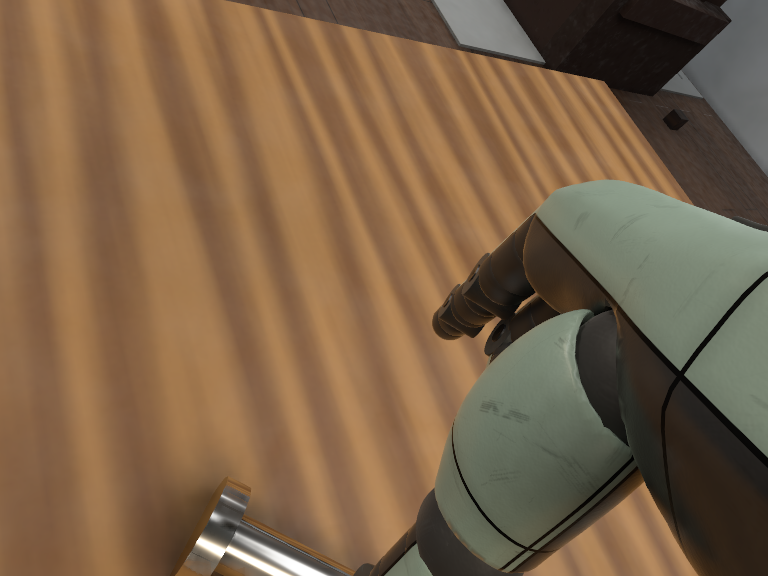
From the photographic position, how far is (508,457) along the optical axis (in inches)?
3.55

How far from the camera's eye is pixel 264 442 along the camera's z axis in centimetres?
27.7

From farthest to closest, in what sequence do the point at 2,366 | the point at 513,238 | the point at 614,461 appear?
the point at 2,366
the point at 513,238
the point at 614,461

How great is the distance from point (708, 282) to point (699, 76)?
4538mm

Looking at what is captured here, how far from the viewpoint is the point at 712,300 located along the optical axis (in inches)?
2.68

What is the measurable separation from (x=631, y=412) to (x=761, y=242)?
0.028m

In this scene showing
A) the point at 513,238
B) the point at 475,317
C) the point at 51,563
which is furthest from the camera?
the point at 51,563

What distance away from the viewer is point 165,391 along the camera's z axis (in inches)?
10.53

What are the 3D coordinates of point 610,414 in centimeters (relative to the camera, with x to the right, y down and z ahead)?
(3.3, 1.8, 8.3)

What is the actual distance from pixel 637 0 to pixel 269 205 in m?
2.723

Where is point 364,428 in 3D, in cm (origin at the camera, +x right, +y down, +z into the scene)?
(-1.1, 7.6, 30.7)

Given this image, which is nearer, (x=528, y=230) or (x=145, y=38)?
(x=528, y=230)

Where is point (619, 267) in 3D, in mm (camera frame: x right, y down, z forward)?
(37, -3, 90)

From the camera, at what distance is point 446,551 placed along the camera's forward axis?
103 mm

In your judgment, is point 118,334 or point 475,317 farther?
point 118,334

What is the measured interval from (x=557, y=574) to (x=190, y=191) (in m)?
0.302

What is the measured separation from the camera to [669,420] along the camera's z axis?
0.215 feet

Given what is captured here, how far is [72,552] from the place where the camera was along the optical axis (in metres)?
0.218

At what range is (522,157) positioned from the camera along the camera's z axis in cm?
54.5

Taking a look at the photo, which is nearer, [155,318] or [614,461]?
[614,461]

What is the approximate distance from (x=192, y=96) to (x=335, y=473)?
0.856ft

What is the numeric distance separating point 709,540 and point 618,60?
3.285m

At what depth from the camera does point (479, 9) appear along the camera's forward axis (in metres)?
2.768
